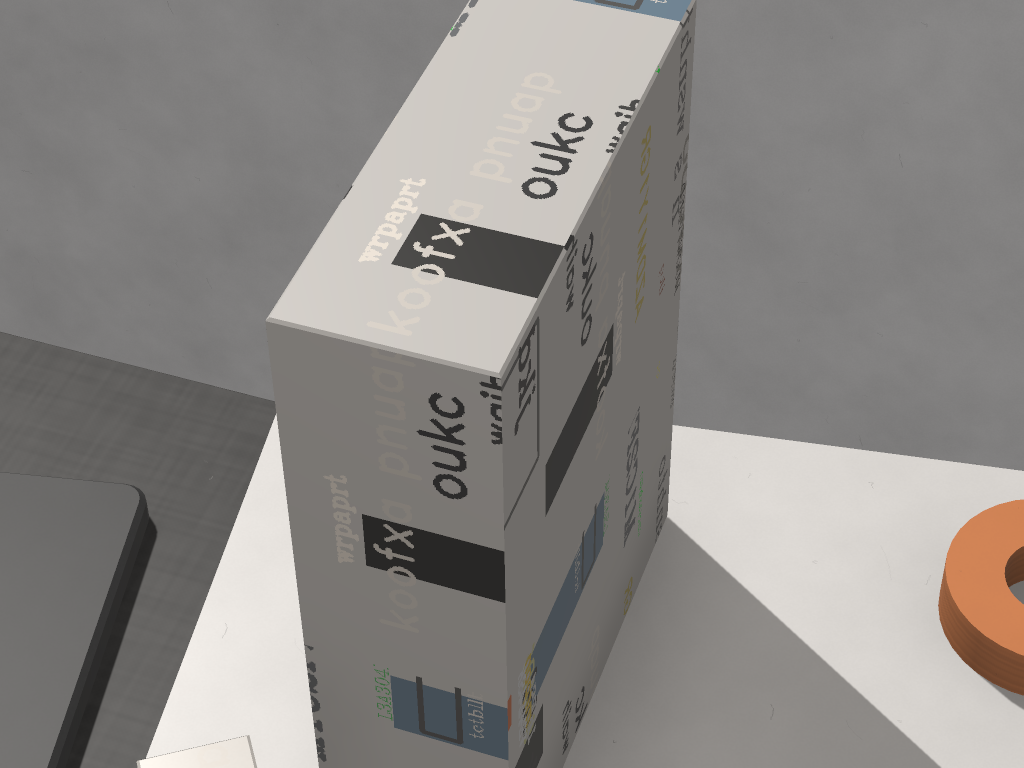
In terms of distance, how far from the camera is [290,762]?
0.70m

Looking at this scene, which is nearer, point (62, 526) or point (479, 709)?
point (479, 709)

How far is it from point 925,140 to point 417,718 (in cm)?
55.3

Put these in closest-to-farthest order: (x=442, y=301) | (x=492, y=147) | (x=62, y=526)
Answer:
(x=442, y=301)
(x=492, y=147)
(x=62, y=526)

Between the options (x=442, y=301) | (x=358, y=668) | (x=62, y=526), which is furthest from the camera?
(x=62, y=526)

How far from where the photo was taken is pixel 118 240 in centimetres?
133.0

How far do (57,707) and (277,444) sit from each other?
137 millimetres

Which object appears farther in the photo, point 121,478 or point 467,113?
point 121,478

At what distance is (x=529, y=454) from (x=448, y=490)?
2.4cm

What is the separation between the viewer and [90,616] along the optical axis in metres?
0.73

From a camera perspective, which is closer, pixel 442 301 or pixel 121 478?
pixel 442 301

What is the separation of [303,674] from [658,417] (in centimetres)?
14.1

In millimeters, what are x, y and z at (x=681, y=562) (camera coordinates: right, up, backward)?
(57, -60, -756)

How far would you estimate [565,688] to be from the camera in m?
0.67

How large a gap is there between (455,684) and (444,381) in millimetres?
114

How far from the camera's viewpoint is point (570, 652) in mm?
665

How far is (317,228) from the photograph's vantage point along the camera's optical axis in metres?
1.26

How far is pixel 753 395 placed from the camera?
1236 mm

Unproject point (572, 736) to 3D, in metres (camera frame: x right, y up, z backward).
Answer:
(0.019, -0.110, -0.699)

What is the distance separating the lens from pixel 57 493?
0.77 m

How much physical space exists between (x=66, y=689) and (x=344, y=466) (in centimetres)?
19.6

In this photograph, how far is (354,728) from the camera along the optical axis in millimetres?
633

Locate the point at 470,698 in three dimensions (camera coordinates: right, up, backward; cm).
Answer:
(-1.1, -8.5, -60.4)
